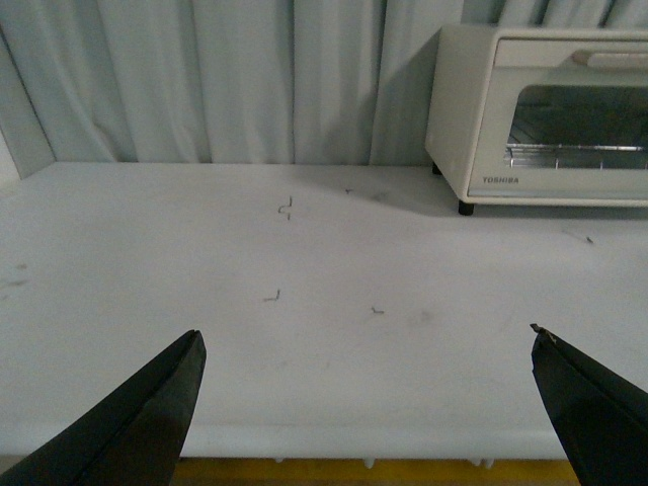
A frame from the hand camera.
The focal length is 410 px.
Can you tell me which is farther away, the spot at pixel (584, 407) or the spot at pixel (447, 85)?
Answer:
the spot at pixel (447, 85)
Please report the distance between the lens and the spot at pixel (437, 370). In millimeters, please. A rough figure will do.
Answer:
341 mm
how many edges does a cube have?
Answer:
12 edges
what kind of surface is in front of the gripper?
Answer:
a white tabletop with some marks
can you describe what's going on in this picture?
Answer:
a mostly bare, pale tabletop with a few small dark marks stretches out between two black gripper fingers. a cream toaster oven sits at the back right, and pale curtains hang behind it.
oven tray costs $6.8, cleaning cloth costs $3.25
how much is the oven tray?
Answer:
$6.8
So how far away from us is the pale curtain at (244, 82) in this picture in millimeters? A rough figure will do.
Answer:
628 mm
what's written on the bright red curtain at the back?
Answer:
the curtain is pale, not red, and has no visible writing
